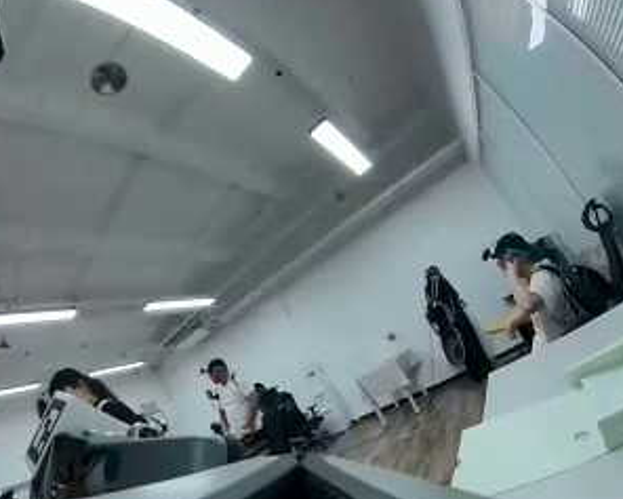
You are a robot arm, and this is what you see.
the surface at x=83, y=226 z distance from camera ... 135.0 in
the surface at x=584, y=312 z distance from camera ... 52.1 in
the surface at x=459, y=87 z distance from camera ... 105.6 in
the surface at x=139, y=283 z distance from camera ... 191.6 in
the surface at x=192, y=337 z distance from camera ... 241.5 in
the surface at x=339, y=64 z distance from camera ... 132.5 in
